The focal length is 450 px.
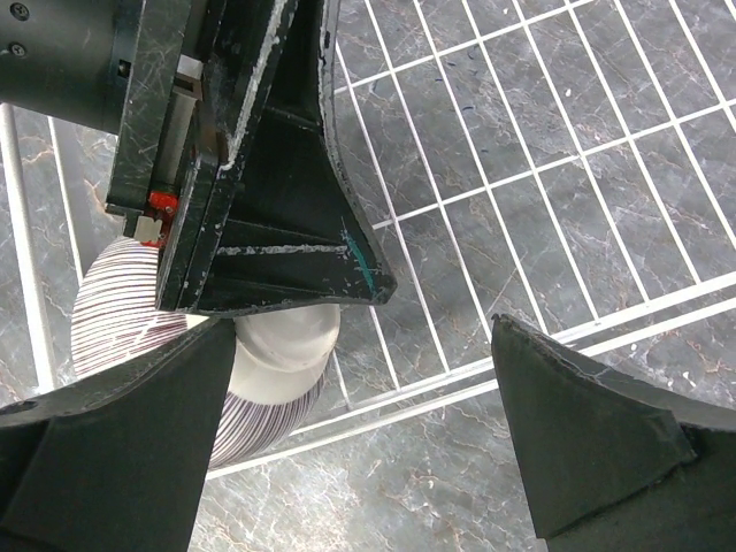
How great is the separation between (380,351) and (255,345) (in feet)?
0.430

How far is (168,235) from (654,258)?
26.8 centimetres

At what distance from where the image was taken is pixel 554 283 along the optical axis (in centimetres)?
27.0

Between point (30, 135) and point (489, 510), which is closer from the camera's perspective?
point (489, 510)

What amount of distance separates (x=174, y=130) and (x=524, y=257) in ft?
0.696

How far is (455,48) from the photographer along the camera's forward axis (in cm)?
30.1

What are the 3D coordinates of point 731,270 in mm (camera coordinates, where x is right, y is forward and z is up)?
(214, 261, 4)

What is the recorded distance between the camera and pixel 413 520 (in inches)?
10.02

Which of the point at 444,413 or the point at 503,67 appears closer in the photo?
the point at 444,413

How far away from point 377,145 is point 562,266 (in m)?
0.139

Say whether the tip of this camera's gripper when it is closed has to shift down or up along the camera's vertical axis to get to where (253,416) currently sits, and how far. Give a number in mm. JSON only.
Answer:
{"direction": "down", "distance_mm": 32}

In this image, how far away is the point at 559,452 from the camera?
0.098 metres

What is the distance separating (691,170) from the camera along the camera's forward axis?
273mm

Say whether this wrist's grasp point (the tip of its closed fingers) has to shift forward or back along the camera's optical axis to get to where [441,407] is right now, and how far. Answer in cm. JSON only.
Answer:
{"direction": "forward", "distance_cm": 11.4}

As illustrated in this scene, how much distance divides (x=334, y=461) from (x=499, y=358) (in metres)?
0.161

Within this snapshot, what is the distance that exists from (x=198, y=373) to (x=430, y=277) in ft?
0.600

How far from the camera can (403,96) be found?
0.299m

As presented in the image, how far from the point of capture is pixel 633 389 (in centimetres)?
8.5

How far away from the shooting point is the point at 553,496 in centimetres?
10.1

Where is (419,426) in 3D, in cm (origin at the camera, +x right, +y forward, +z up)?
(3.0, 26.3, -8.7)

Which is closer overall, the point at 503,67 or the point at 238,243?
the point at 238,243

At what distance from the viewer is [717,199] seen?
269 mm

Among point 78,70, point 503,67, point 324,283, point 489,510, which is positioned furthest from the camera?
point 503,67

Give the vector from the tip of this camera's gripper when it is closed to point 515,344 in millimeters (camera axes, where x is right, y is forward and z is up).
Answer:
(43, -23, -2)

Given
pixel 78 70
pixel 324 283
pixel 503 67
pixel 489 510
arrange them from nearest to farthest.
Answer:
pixel 78 70 < pixel 324 283 < pixel 489 510 < pixel 503 67

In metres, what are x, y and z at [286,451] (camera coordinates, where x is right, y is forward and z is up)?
(-0.048, 0.267, -0.104)

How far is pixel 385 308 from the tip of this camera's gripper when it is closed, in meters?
0.128
